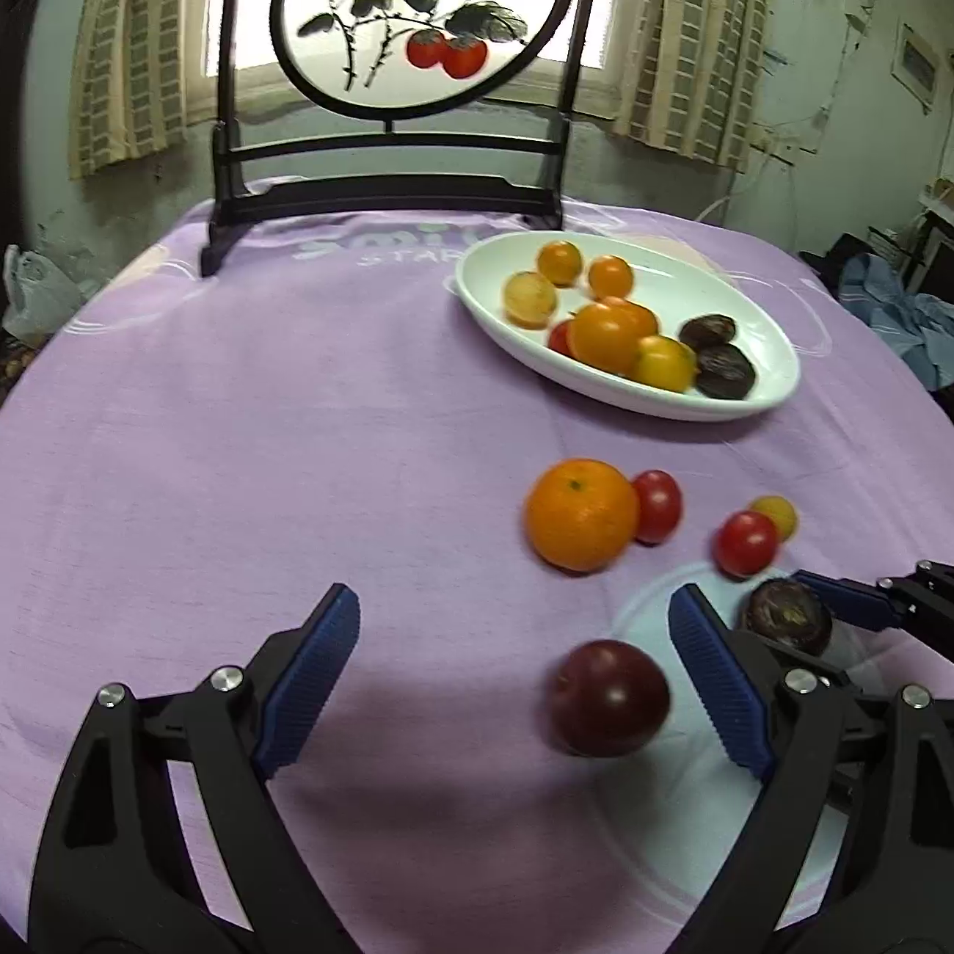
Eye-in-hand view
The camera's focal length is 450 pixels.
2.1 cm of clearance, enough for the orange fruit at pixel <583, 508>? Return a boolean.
false
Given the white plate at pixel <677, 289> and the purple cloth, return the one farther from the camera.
white plate
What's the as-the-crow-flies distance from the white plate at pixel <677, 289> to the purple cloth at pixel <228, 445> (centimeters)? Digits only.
37.1
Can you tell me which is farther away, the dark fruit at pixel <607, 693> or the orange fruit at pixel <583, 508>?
orange fruit
